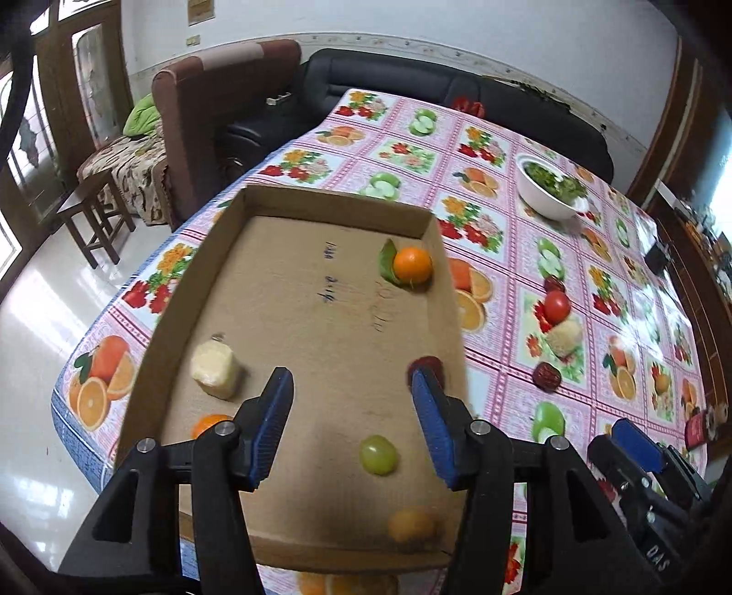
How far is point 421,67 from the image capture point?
107.6 centimetres

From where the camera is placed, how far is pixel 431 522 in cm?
12.4

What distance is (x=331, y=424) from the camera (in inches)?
6.81

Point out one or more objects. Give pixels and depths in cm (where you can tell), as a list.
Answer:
- black sofa (412, 83): 110.6 cm
- glossy pale floor (32, 330)
- brown armchair (201, 115): 93.4 cm

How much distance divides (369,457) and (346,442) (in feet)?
0.077

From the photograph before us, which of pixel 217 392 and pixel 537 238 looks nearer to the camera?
pixel 217 392

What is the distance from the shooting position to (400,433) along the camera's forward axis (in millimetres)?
173

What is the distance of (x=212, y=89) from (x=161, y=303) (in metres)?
1.251

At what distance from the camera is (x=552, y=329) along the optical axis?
225 millimetres

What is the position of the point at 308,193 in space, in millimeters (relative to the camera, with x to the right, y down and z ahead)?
(-45, -108, 271)

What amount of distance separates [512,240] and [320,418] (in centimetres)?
30.9

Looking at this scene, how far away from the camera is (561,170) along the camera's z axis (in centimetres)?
41.9

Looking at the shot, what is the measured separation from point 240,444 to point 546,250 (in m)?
0.399

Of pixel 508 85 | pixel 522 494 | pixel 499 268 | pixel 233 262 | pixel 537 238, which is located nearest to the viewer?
pixel 522 494

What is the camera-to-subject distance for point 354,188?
13.59 inches

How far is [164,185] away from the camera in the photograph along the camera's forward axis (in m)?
1.151

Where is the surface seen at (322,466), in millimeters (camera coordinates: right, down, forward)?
(-19, 105, 155)

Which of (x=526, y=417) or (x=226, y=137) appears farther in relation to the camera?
(x=226, y=137)
